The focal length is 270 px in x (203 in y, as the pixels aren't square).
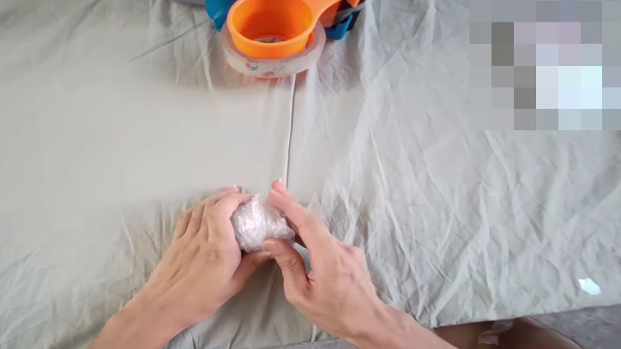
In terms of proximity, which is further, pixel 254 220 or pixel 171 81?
pixel 171 81

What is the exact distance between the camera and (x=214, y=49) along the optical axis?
32.6cm

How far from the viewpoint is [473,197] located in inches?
12.92

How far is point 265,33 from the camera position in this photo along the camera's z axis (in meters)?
0.330

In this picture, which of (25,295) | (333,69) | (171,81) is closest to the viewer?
(25,295)

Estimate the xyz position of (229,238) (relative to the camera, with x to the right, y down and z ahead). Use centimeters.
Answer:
(-6.0, 6.3, 19.5)

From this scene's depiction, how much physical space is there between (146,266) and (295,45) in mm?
309

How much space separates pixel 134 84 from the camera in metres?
0.288

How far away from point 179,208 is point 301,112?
18.5cm

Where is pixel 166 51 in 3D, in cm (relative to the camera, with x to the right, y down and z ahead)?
(-16.0, -17.9, 31.4)

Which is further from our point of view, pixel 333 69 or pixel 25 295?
pixel 333 69

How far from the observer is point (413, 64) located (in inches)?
14.85

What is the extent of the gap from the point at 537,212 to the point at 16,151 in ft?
1.772

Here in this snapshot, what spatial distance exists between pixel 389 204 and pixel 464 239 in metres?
0.086

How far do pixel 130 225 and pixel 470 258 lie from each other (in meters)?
0.340

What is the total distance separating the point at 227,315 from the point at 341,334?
104 millimetres

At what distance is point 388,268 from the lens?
0.908ft

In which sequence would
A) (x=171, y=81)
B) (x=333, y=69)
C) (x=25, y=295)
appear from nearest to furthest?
(x=25, y=295) → (x=171, y=81) → (x=333, y=69)

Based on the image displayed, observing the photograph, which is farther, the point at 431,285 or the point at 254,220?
the point at 431,285

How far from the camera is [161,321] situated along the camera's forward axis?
157 millimetres

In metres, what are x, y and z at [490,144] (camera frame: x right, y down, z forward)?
(0.180, -0.035, 0.359)

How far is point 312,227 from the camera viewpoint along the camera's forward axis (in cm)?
19.4

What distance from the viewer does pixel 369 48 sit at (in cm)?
36.9
